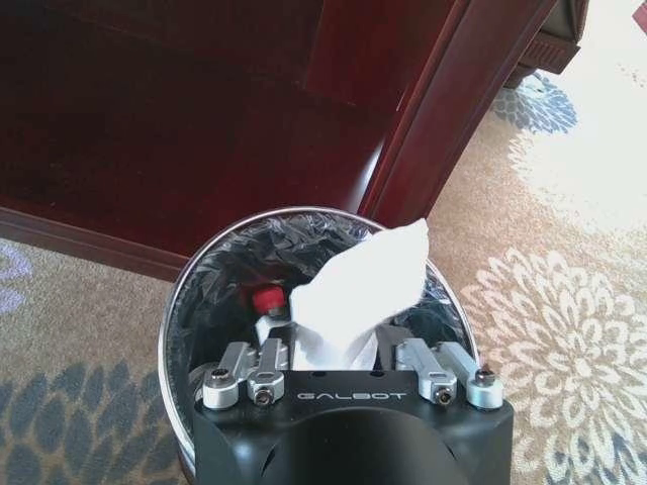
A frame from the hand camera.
[request] Which is farther away in this picture, the spot at pixel [460, 317] or the spot at pixel [578, 435]?
A: the spot at pixel [578, 435] B: the spot at pixel [460, 317]
[reply] A
[request] Which is farther away in this picture, the spot at pixel [139, 452] or the spot at pixel [164, 157]?
A: the spot at pixel [139, 452] B: the spot at pixel [164, 157]
[reply] B
[request] Which is farther away in this picture, the spot at pixel [529, 386] or the spot at pixel [174, 25]?
A: the spot at pixel [174, 25] B: the spot at pixel [529, 386]
[reply] A
[request] Give me the range from the camera to the spot at pixel [238, 92].
A: 15.2 inches B: 8.1 inches C: 54.2 inches D: 28.7 inches
[reply] D
[request] Judging from the image, how far is the spot at pixel [139, 452] from the spot at pixel [578, 435]?
A: 24.3 inches B: 37.4 inches
[reply] A
[request] How far is it from the spot at pixel [529, 386] over to the spot at pixel [460, 317]?
A: 7.8 inches B: 11.1 inches C: 15.9 inches D: 22.6 inches
[reply] C
